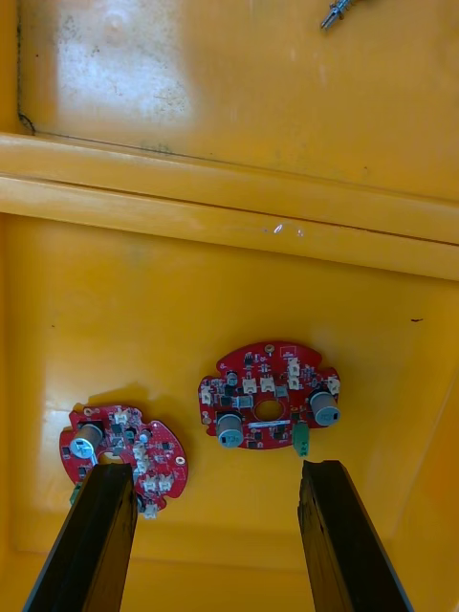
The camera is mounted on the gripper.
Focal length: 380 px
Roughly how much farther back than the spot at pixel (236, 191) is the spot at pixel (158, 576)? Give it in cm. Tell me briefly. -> Roughly 14.0 centimeters.
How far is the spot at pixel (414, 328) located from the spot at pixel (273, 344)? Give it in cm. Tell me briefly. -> Just about 9.7 centimeters.
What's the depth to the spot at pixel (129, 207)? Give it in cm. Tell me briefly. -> It's roughly 15.5 centimeters from the lens.
